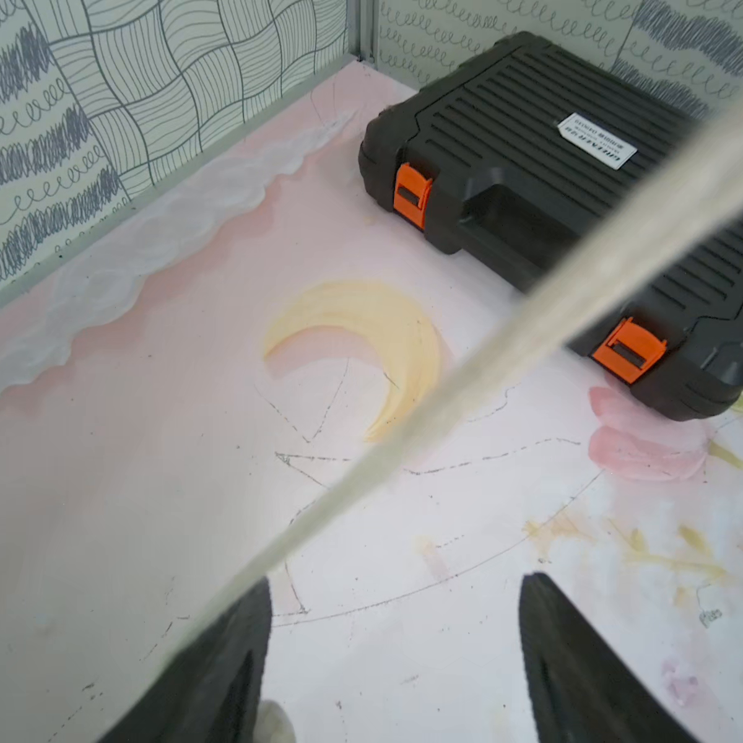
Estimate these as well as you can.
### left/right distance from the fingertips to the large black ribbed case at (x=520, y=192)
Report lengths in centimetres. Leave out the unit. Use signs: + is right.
+11

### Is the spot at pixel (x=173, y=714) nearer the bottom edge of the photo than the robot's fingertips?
yes

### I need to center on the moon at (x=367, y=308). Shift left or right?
left

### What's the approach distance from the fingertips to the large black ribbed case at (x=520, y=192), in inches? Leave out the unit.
13

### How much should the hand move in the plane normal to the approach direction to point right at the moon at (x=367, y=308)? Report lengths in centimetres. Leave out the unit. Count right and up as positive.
(-2, -4)

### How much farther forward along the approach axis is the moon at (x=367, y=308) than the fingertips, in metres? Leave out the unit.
0.30

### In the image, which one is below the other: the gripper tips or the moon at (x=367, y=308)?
the gripper tips

